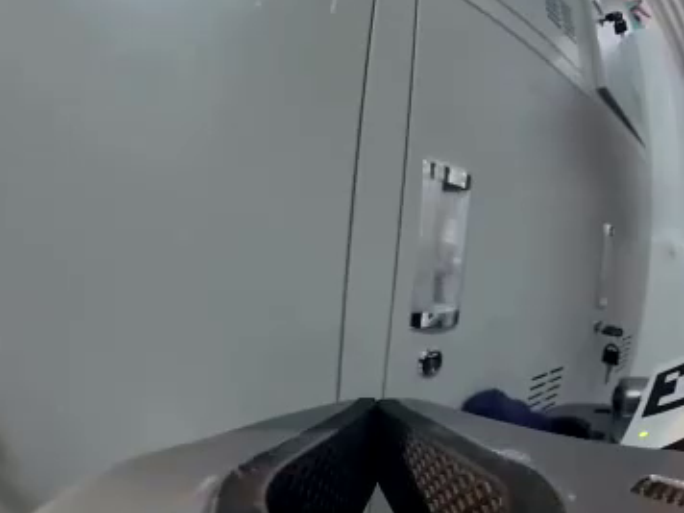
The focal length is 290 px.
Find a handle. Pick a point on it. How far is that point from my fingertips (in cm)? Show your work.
Where the fingertips would meet: at (387, 391), depth: about 11.0 cm
Handle: at (439, 250), depth: about 18.7 cm
Ahead = object depth - fingertip depth = 18.7 - 11.0 = 7.7 cm
Right of the fingertips: about 3.9 cm
Down from the fingertips: about -5.8 cm
Total distance = sqrt(ahead^2 + right^2 + down^2) = sqrt(7.7^2 + 3.9^2 + (-5.8)^2) = 10.4 cm
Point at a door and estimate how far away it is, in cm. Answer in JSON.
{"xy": [171, 212], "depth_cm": 11.7}
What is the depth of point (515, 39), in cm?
21.1
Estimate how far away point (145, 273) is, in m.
0.114
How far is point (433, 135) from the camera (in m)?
0.177
